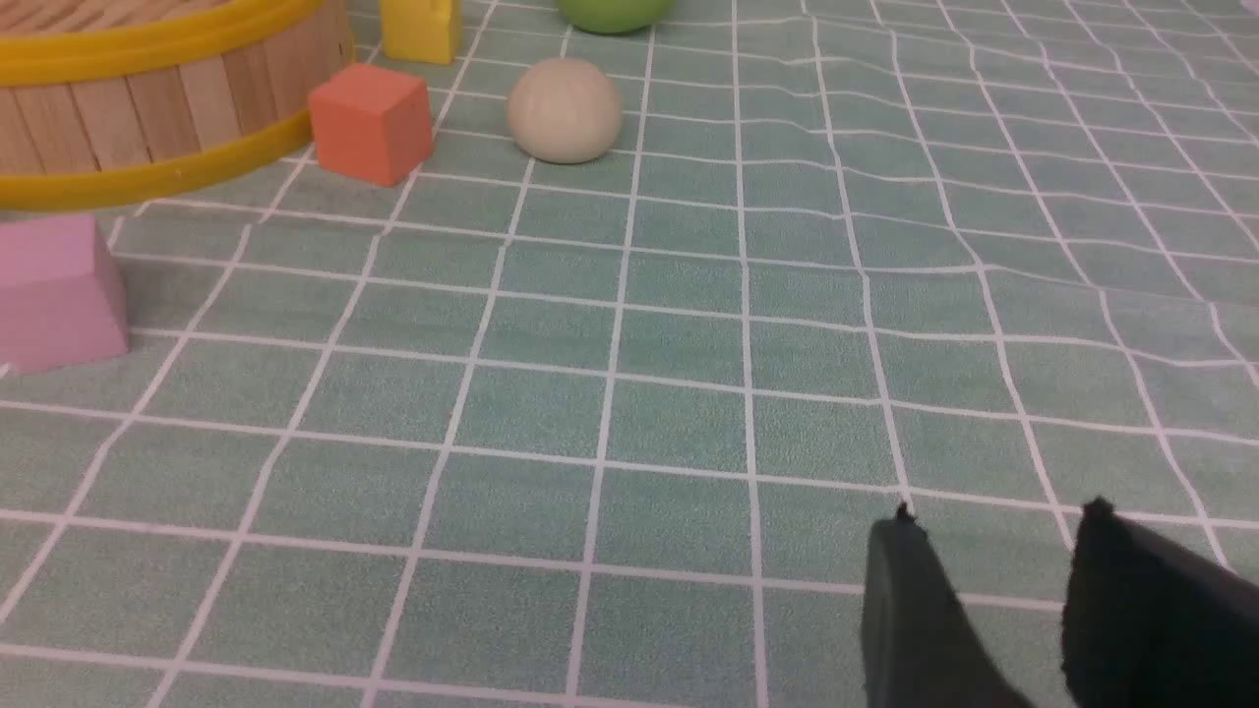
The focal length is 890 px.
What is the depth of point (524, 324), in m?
0.328
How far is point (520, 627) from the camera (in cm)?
23.5
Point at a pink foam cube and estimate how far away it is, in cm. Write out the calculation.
Location: (54, 289)
Edge pixels: (52, 215), (66, 365)
Size in the image = √((66 - 52)² + (365 - 215)²) = 151 px
Physical size ≈ 5.1 cm
Distance from the camera = focal length × physical size / size in the image = 890 × 5.1 / 151 = 30.1 cm
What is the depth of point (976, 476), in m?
0.279
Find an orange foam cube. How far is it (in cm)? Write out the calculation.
Location: (372, 121)
Edge pixels: (311, 125), (432, 125)
Size in the image = 432 - 311 = 121 px
Physical size ≈ 5.2 cm
Distance from the camera = focal length × physical size / size in the image = 890 × 5.2 / 121 = 38.2 cm
